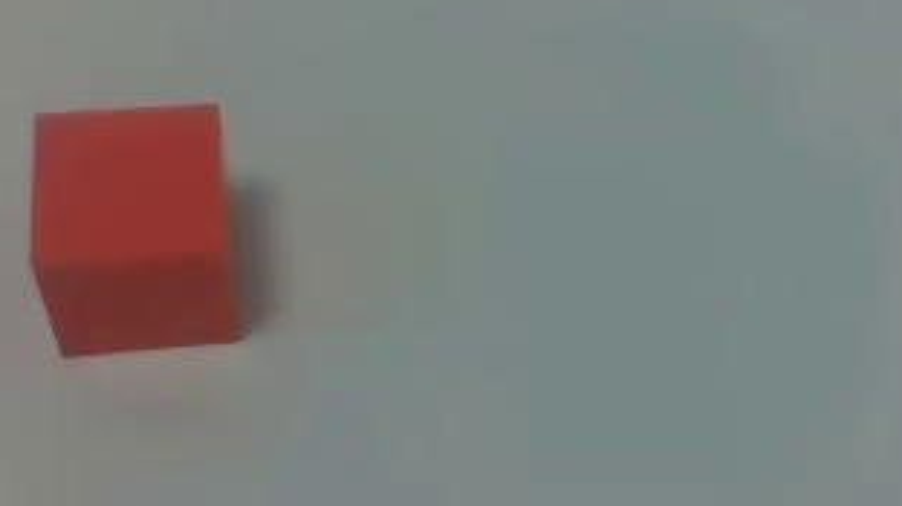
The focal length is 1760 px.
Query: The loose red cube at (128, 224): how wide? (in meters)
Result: 0.042
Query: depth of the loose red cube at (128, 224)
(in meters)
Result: 0.375
